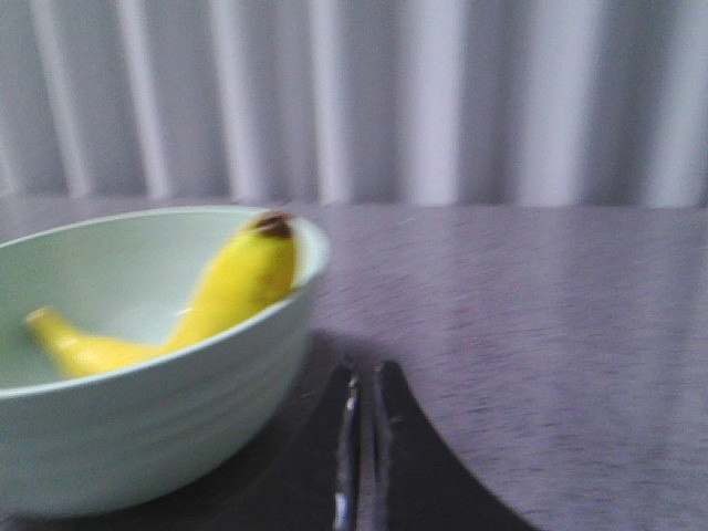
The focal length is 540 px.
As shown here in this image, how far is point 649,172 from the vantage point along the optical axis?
1.936 feet

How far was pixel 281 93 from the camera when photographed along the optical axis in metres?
0.679

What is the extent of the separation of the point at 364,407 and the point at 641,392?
261mm

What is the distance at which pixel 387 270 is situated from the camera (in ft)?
1.576

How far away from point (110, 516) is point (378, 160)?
1.675 ft

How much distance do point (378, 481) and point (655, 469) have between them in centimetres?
22.5

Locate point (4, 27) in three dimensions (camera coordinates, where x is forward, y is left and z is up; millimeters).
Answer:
(730, 474, 305)

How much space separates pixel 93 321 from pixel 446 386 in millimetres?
213

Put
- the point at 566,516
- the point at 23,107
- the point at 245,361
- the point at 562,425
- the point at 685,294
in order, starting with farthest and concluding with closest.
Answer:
the point at 23,107 > the point at 685,294 > the point at 562,425 > the point at 566,516 > the point at 245,361

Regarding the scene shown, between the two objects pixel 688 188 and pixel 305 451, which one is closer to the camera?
pixel 305 451

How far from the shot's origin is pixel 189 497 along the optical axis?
0.246 m

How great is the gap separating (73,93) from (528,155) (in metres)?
0.599

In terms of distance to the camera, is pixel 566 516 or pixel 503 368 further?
pixel 503 368

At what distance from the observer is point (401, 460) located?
7.6 cm

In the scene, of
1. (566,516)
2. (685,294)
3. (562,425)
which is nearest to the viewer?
(566,516)

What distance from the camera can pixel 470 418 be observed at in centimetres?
28.6

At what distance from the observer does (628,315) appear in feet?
1.239

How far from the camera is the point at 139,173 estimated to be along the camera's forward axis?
2.521 feet

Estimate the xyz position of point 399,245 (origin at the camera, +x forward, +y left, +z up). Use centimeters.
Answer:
(53.9, -4.2, 0.9)

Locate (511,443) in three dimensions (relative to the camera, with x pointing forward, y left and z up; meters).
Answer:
(0.267, -0.075, -0.092)

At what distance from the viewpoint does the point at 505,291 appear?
0.425 meters

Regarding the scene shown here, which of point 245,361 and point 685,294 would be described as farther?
point 685,294

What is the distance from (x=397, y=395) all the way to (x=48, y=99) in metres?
0.829
